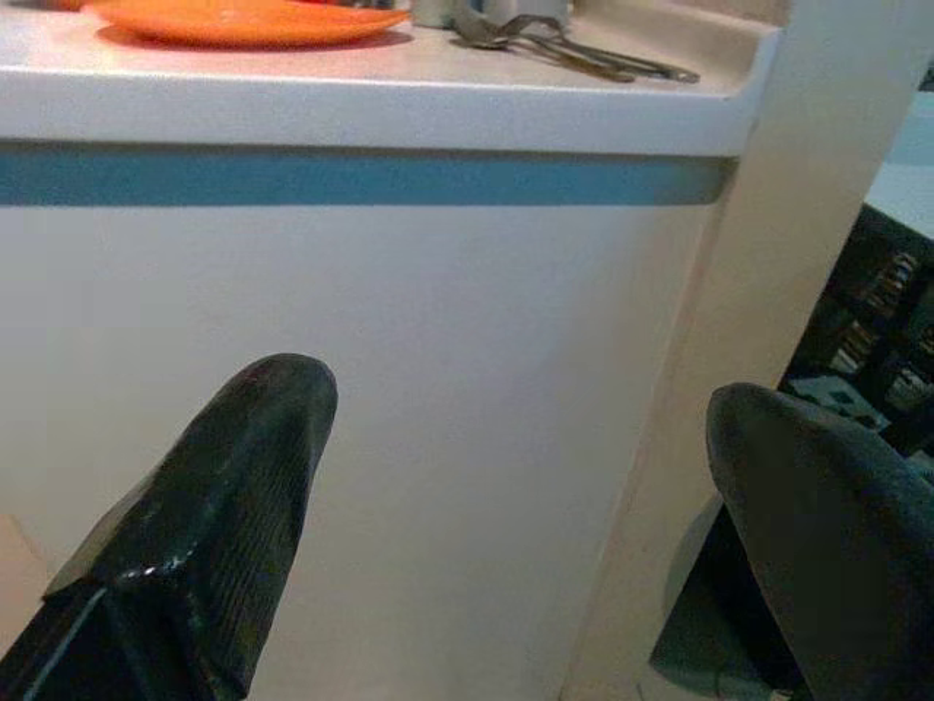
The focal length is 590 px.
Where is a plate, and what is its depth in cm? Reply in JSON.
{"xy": [254, 28], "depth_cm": 35.8}
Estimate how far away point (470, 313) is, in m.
0.416
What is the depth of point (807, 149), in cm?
35.6
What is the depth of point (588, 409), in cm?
48.4
